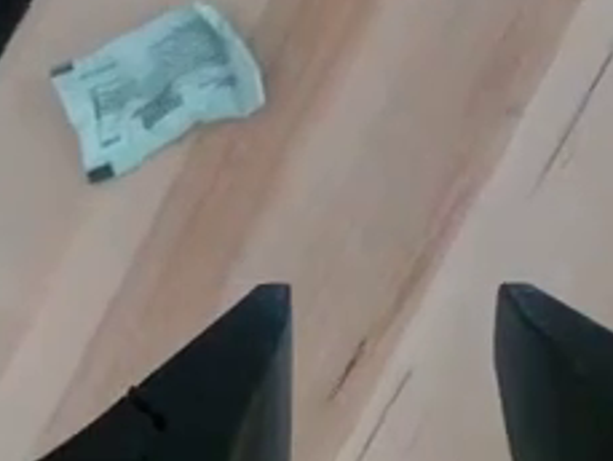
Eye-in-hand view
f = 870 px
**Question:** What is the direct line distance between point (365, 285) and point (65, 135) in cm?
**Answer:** 9.3

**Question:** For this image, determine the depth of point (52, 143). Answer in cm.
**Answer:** 23.8

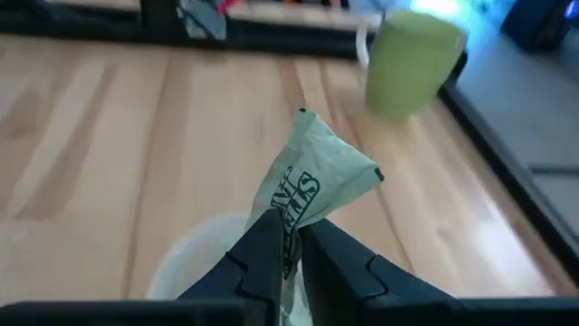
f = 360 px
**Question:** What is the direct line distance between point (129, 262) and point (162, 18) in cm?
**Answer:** 33.2

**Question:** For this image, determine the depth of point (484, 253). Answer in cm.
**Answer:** 30.9

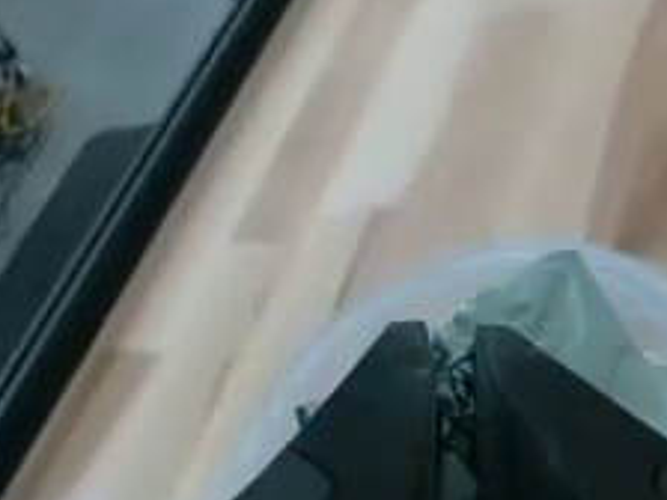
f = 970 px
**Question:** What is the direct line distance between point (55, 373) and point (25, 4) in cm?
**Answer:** 358.7

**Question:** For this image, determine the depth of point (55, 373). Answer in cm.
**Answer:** 40.8

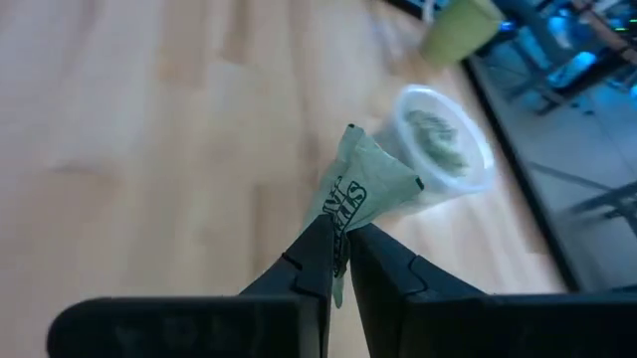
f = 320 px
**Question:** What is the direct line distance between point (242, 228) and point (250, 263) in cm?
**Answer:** 2.6

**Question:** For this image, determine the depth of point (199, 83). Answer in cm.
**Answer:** 27.8

